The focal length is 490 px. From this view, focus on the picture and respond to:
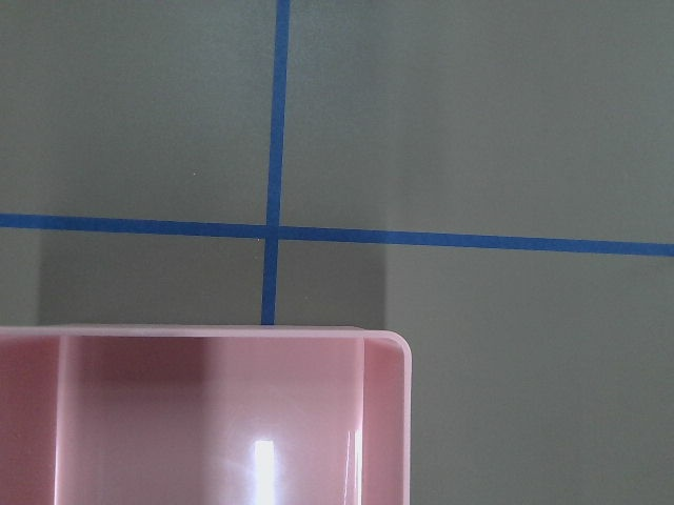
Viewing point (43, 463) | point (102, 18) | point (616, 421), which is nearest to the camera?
point (43, 463)

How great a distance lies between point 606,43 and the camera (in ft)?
1.339

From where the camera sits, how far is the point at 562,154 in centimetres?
40.1

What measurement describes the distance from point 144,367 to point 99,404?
0.136 feet

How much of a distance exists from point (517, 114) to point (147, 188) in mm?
300

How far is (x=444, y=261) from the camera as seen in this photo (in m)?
0.389

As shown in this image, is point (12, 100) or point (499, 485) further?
point (499, 485)

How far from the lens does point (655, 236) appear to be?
16.04 inches

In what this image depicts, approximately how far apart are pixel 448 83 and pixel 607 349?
0.255 metres

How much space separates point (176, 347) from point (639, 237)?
15.14 inches

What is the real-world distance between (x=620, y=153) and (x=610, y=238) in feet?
0.237

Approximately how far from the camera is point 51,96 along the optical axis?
364 millimetres

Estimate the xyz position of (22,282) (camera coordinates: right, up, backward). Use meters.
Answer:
(-0.233, -0.023, -0.358)

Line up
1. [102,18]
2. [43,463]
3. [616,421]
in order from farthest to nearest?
[616,421], [102,18], [43,463]

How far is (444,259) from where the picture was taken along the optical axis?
389 millimetres

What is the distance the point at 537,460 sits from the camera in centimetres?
39.2

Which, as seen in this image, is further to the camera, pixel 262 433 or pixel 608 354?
pixel 608 354

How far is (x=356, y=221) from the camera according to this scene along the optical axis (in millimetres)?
383

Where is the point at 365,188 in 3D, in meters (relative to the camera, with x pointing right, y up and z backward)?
(0.022, 0.049, -0.385)

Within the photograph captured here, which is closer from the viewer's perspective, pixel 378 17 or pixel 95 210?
pixel 95 210

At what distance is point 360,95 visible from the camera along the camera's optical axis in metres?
0.387

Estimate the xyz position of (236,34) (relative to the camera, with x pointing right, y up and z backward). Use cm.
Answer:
(-7.9, 16.9, -37.9)

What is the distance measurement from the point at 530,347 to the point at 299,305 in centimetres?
19.0
